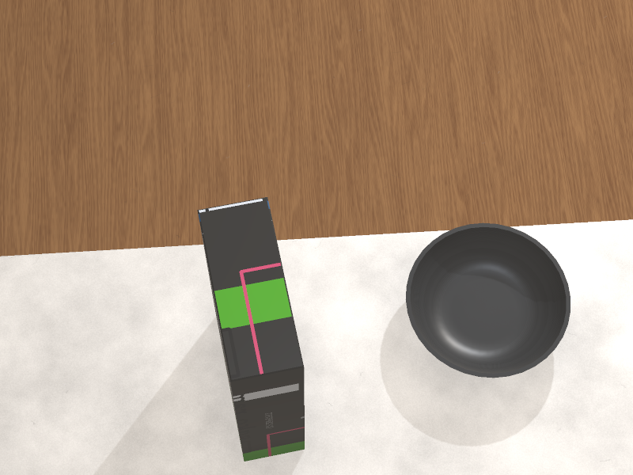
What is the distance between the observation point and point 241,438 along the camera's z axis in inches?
33.84

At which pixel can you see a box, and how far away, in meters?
(255, 327), 0.763 meters

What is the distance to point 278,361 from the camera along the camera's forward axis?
75.6 cm

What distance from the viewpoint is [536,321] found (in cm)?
94.6

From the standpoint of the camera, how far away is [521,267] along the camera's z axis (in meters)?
0.959

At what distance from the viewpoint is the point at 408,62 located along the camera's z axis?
1988mm

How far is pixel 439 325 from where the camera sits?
3.103ft

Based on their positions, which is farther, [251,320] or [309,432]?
[309,432]

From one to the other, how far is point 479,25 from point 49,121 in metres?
0.629

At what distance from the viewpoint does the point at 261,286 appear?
0.773 metres

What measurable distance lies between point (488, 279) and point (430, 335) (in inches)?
2.44

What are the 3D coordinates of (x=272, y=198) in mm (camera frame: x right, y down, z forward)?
(-60, -54, 1903)

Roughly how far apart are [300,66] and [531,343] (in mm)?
1106

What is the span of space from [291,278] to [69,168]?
1015 mm

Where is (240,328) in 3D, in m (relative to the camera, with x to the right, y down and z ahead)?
(-0.042, 0.050, 0.763)

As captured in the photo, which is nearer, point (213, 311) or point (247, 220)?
point (247, 220)

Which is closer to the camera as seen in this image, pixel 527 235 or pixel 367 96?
pixel 527 235

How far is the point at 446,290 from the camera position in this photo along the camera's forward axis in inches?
37.70
